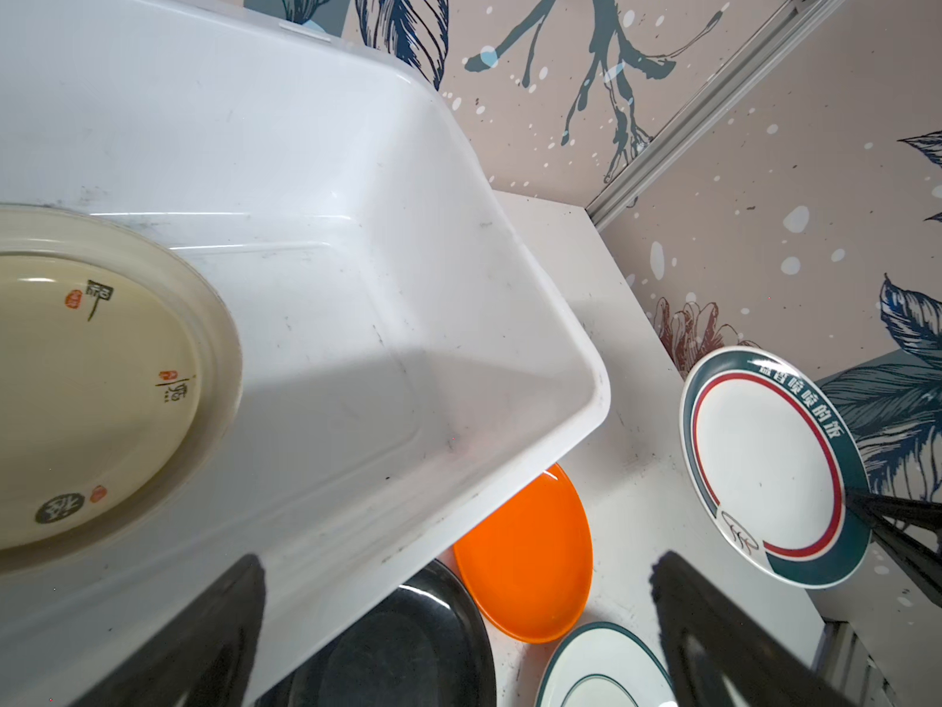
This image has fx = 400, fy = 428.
The distance separating the cream plate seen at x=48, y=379 from the fingertips is 26.2 centimeters.
